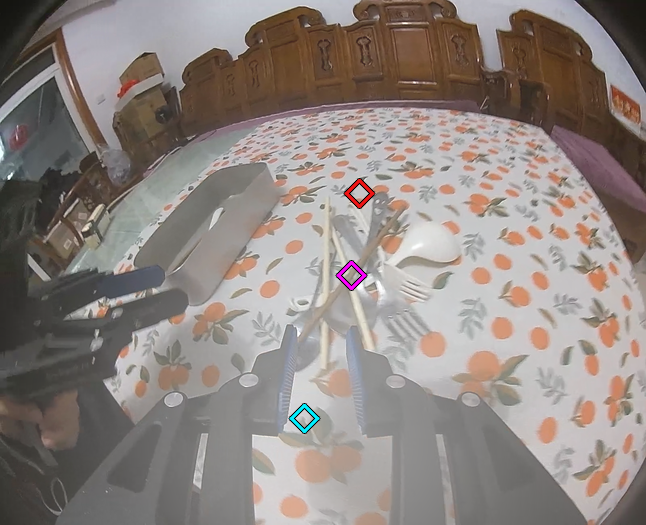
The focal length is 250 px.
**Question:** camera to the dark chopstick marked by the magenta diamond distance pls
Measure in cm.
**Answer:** 21

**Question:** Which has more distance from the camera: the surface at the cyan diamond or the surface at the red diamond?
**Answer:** surface at the red diamond

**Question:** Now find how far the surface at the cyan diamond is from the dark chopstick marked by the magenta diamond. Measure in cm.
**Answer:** 12

